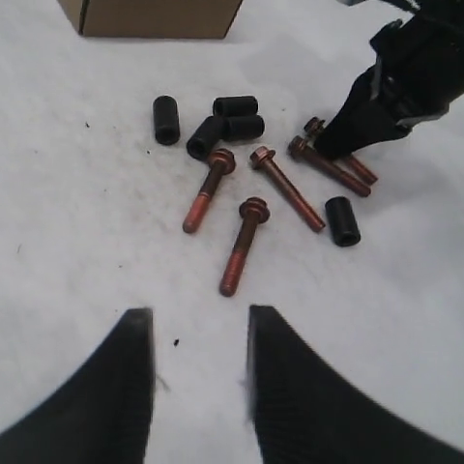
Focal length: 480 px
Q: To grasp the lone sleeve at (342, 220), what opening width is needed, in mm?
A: The lone sleeve at (342, 220): about 17 millimetres.
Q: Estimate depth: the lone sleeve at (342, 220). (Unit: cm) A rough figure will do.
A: 31 centimetres or so.
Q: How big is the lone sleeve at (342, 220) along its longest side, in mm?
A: Approximately 34 millimetres.
